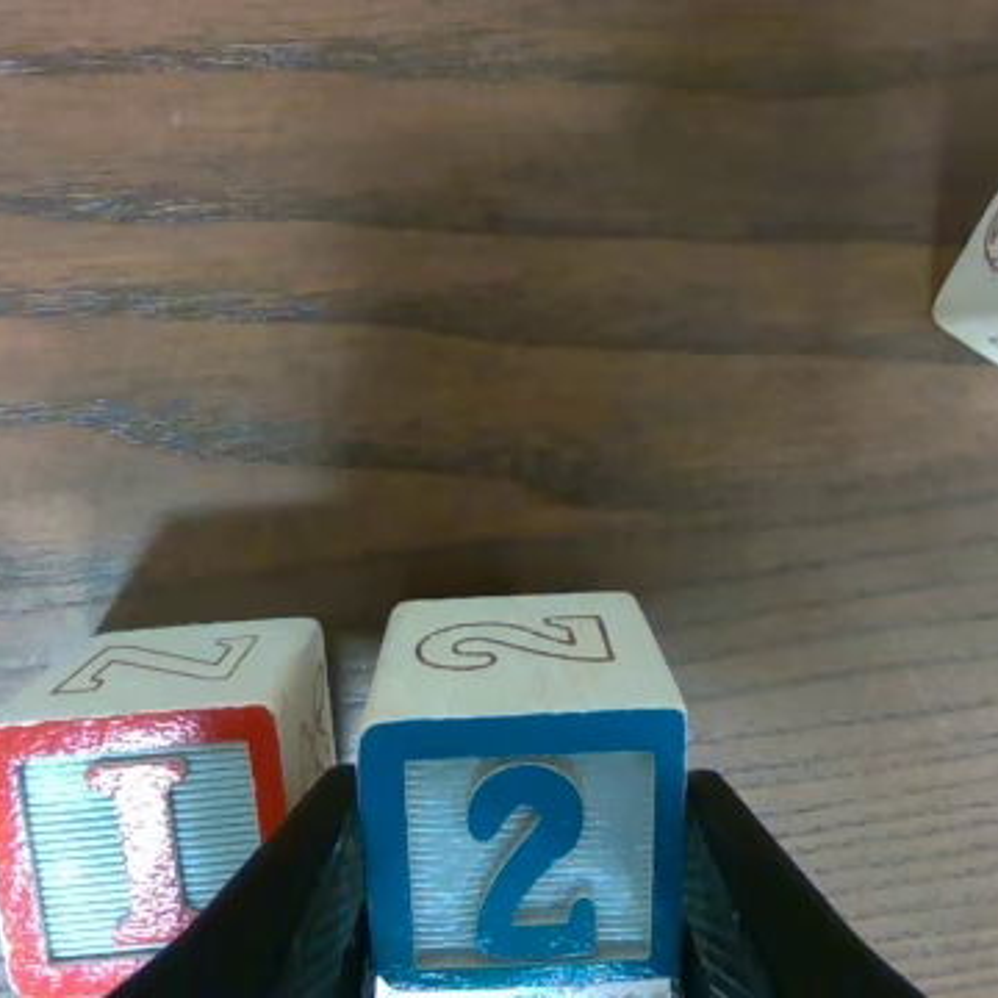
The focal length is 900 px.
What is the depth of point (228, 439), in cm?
11.2
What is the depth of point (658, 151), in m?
0.11
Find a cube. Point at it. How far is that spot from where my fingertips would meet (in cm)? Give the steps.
Where the fingertips would meet: at (508, 819), depth ≈ 9.5 cm
Cube: at (525, 722), depth ≈ 7.8 cm
Ahead = object depth - fingertip depth = 7.8 - 9.5 = -1.7 cm
Right of the fingertips ≈ 0.2 cm
Down from the fingertips ≈ -1.4 cm
Distance = sqrt(ahead^2 + right^2 + down^2) = sqrt((-1.7)^2 + 0.2^2 + (-1.4)^2) = 2.2 cm
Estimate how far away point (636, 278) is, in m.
0.11
